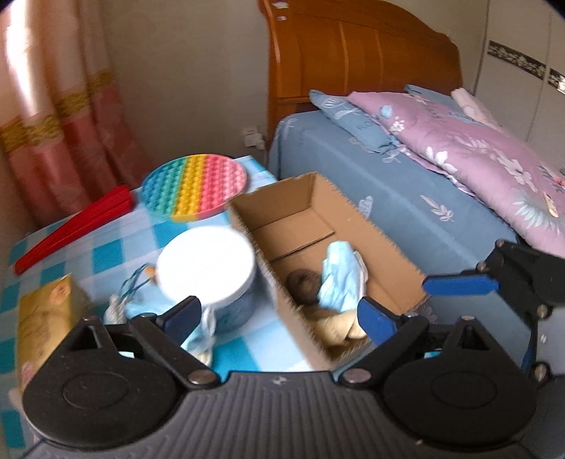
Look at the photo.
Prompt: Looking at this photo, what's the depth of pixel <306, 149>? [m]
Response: About 0.945m.

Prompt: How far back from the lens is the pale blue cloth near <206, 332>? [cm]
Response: About 21.6cm.

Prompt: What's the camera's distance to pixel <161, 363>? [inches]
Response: About 2.5in.

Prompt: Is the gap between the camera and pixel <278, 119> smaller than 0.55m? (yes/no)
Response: No.

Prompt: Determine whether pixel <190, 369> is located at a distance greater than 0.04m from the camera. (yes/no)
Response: Yes.

